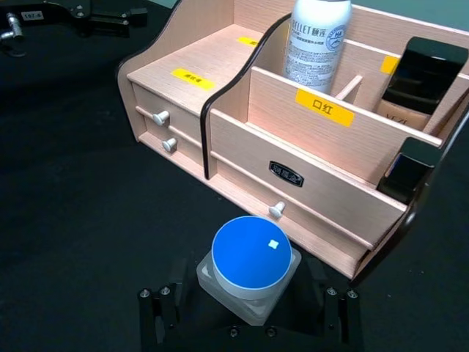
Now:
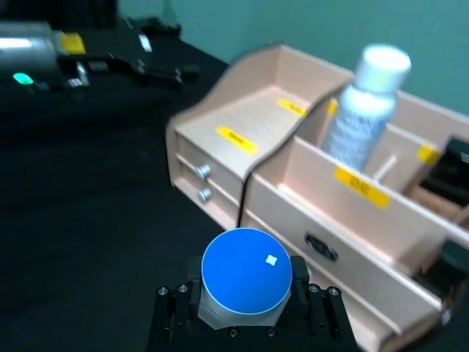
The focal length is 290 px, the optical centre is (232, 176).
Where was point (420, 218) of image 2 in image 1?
[385, 130]
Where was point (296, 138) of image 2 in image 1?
[253, 67]
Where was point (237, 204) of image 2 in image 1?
[200, 147]
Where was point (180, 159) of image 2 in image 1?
[140, 110]
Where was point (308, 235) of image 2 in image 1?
[272, 164]
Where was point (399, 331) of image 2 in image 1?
[372, 246]
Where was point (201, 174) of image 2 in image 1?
[160, 120]
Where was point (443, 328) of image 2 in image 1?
[408, 228]
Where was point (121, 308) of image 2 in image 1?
[91, 264]
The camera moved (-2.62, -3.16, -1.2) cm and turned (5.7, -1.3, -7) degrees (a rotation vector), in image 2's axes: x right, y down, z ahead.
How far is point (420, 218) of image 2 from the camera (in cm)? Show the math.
Match in image 1: (385, 130)
Lens distortion: small
Without the rotation = (385, 130) rotated by (-5.7, 1.3, 7) degrees = (395, 178)
Disparity in y = 178 - 218 = -40 px
Pixels from centre = 178 - 176 = 2 px
Depth = (focal length * move down - pixels from centre * move ahead) / disparity = (290 * (-3.16) - 2 * (-1.2)) / (-40) = (-916.4 - (-2.4)) / (-40) = -914 / (-40) = 22.9 cm
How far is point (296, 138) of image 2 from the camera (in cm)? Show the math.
Match in image 1: (253, 67)
Lens distortion: small
Without the rotation = (253, 67) rotated by (-5.7, 1.3, 7) degrees = (270, 102)
Disparity in y = 102 - 138 = -36 px
Pixels from centre = 102 - 176 = -74 px
Depth = (focal length * move down - pixels from centre * move ahead) / disparity = (290 * (-3.16) - (-74) * (-1.2)) / (-36) = (-916.4 - 88.8) / (-36) = -1005.2 / (-36) = 27.9 cm
